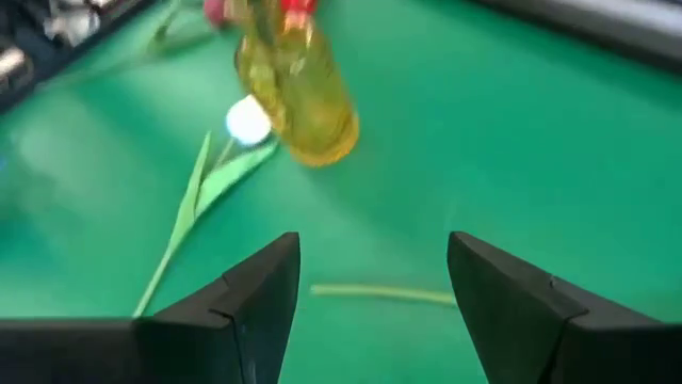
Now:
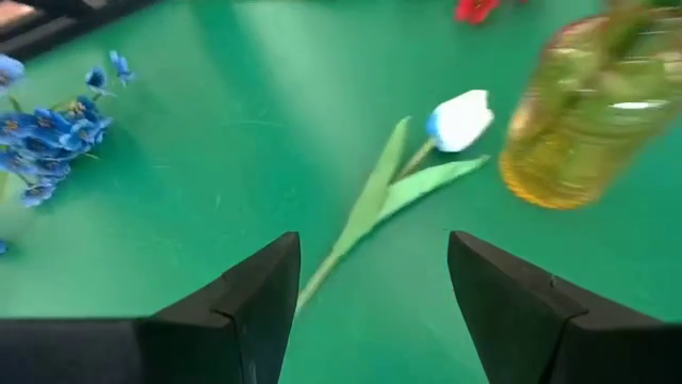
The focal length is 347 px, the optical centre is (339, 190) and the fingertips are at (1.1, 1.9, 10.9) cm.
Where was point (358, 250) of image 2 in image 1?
[190, 242]
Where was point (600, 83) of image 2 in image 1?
[276, 61]
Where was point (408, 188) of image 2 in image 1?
[217, 182]
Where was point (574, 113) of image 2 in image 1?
[285, 89]
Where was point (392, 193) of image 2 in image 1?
[204, 190]
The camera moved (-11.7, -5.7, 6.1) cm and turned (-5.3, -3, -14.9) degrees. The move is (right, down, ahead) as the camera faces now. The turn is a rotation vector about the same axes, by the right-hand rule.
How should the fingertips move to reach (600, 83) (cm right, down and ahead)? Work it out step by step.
Match in image 1: (276, 61)
Lens distortion: small
Without the rotation = (276, 61) rotated by (5.3, 3, 14.9) degrees = (333, 14)
Shift in x = 333 - 600 = -267 px
Pixels from centre = 333 - 339 = -6 px
Depth = (focal length * move right - pixels from centre * move ahead) / shift = (347 * (-11.7) - (-6) * 6.1) / (-267) = (-4059.9 - (-36.6)) / (-267) = -4023.3 / (-267) = 15.1 cm
Right of the camera = (x - centre x) * depth / focal length = (600 - 339) * 15.1 / 347 = 11.4 cm
Down from the camera = (y - centre y) * depth / focal length = (83 - 190) * 15.1 / 347 = -4.7 cm
From the fingertips = (right, down, depth) - fingertips = (11.4, -4.7, 15.1) - (1.1, 1.9, 10.9) = (10.3, -6.6, 4.2) cm
If I closed now, would that point be between the fingertips? no
